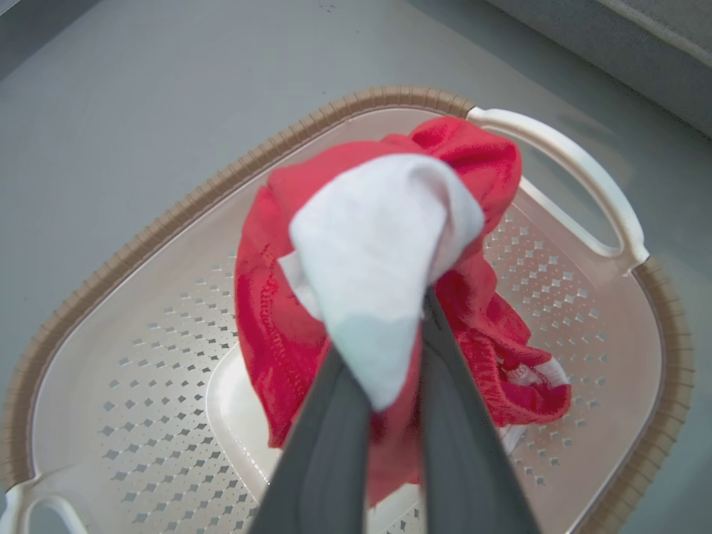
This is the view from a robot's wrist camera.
more distant: the spot at <184, 25> or the pale handle @ <575, 162> - The spot at <184, 25>
farther from camera (the spot at <490, 38> vs the spot at <88, 336>) - The spot at <490, 38>
closer: the spot at <653, 459> or the spot at <67, 137> - The spot at <653, 459>
